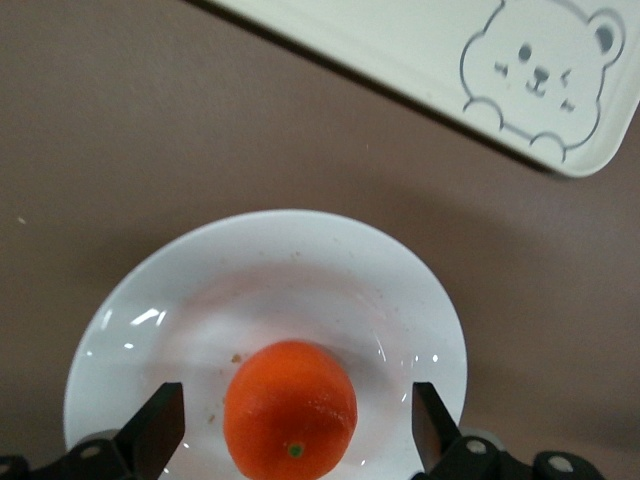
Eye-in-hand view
How much reach is still needed along the approach axis to get level with the orange seen at (x=290, y=410)? I need it in cm. -> 2.1 cm
What planar move lines the claw up with the orange seen at (x=290, y=410), no forward motion? I need it in cm. -> left 0.6 cm and down 2.0 cm
Do the fingers need to come up or go down in the wrist cam's view to aim at the plate seen at (x=300, y=260)? -> up
